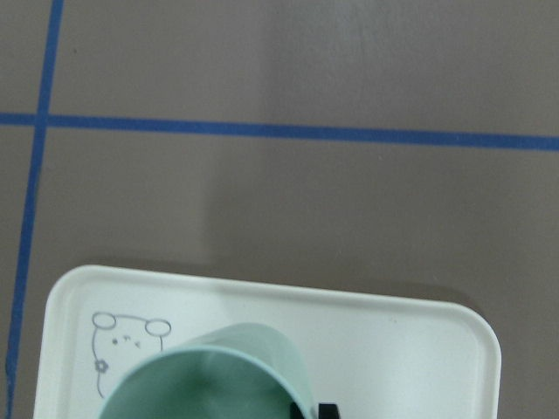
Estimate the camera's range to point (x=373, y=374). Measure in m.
Roughly 0.272 m.
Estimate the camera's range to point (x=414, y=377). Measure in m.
Roughly 0.269 m.
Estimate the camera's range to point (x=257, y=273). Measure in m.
Roughly 0.289 m.
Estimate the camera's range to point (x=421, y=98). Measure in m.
Roughly 0.282 m.
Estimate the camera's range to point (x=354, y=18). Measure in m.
Roughly 0.290 m.
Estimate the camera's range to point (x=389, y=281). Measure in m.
Roughly 0.278 m.
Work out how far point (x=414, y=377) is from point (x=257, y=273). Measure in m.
Roughly 0.127 m.
